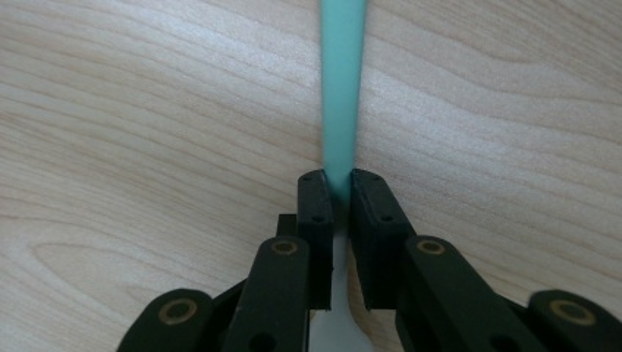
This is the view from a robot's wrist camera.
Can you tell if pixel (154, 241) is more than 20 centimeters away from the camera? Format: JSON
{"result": false}

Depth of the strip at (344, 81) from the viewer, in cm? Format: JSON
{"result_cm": 8.5}

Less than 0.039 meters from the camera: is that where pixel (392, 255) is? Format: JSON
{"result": false}

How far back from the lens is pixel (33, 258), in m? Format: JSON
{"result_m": 0.122}

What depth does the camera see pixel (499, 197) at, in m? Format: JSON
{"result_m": 0.111}

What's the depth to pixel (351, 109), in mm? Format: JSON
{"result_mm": 91}

